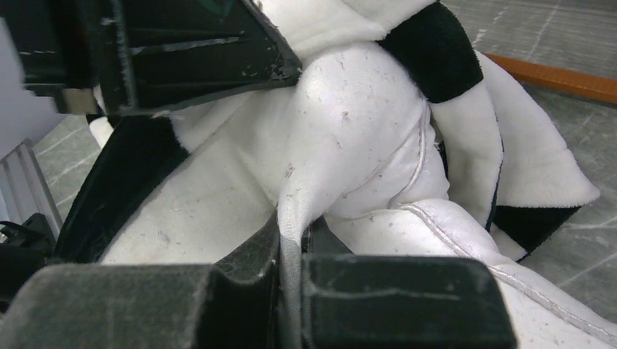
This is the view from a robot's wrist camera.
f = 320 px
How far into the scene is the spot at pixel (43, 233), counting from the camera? About 43.7 cm
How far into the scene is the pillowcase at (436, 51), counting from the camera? About 16.2 cm
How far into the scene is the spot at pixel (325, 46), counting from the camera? About 15.0 cm
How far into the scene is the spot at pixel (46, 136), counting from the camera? About 55.7 cm
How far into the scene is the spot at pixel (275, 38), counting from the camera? About 13.6 cm
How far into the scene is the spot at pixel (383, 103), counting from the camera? About 14.6 cm
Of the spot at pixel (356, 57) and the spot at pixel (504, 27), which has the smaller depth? The spot at pixel (356, 57)
